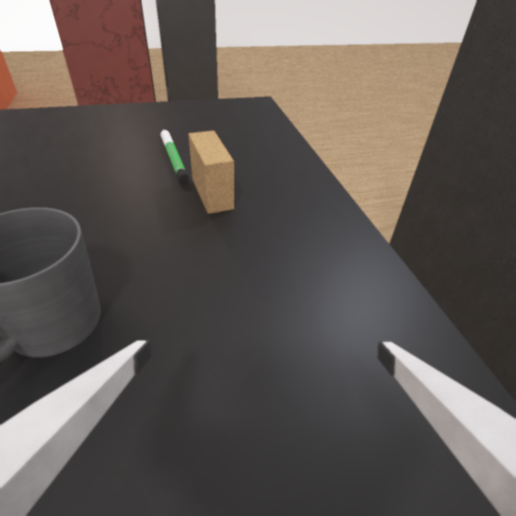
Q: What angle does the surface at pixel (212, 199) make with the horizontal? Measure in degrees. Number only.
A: 89
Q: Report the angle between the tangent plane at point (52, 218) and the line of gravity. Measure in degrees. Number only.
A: 2
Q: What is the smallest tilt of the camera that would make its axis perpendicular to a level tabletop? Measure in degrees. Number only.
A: 48
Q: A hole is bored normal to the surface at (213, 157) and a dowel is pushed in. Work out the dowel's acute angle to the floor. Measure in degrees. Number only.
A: 90
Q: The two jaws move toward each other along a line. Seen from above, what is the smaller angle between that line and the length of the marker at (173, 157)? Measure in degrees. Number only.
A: 69
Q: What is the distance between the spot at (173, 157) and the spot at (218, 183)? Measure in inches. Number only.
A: 5
